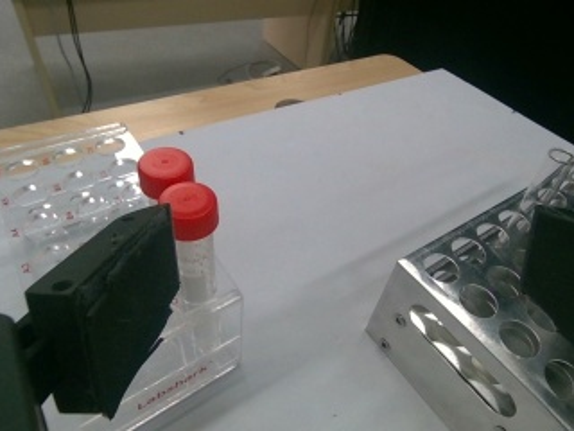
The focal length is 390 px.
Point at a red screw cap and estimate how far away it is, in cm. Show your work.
Location: (191, 198)
Edge pixels: (181, 183), (203, 236)
Size in the image = √((203 - 181)² + (236 - 183)²) = 57 px
True size ≈ 2.1 cm
Depth = focal length × true size / size in the image = 390 × 2.1 / 57 = 14.4 cm
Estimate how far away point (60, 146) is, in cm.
23.2
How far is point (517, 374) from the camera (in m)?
0.165
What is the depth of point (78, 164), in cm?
22.4
